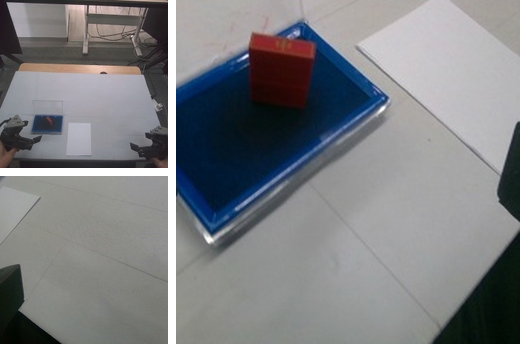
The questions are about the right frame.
**Jaw opening for the red block at (283, 69)?**
3.2 cm.

